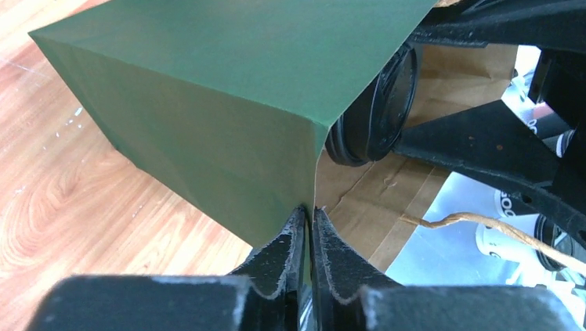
Input: What's the depth of the surface at column 546, row 8 in this frame? No need to be exact. Spell it out.
Output: four inches
Input: How far away from the viewer does the surface at column 38, row 53 sit? No need to be exact. Spell it out.
Output: twelve inches
Input: Please give distance of the surface at column 51, row 156 from the surface at column 38, row 53. No need to be exact. Spell it out.
Output: four inches
Input: What distance is the surface at column 42, row 235 from the camera at? No need to be exact. Spell it out.
Output: eleven inches
Input: Find the depth of the surface at column 198, row 271. No need to be exact. Spell it out.
Output: thirteen inches
Input: How far is the surface at column 196, row 92 from where the picture was taken? No need to be exact. Spell it out.
Output: five inches
Input: Guess how far the surface at column 32, row 246 is from the lens. No need to be exact. Spell it out.
Output: eleven inches
Input: What distance is the surface at column 51, row 156 from the camera at? No need to be exact. Spell it out.
Output: twelve inches
